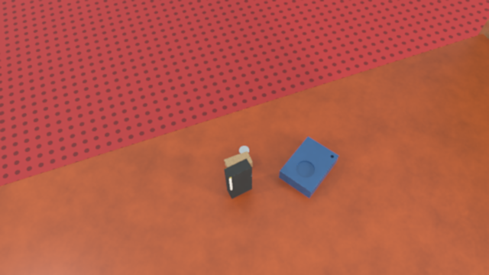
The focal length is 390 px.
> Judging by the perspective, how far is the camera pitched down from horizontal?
59 deg.
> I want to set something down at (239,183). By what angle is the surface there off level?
90 deg.
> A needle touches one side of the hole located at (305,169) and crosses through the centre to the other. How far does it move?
4 cm.
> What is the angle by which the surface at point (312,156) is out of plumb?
90 deg.
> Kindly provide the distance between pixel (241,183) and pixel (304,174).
14 cm.
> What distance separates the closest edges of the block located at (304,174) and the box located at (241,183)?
7 cm.
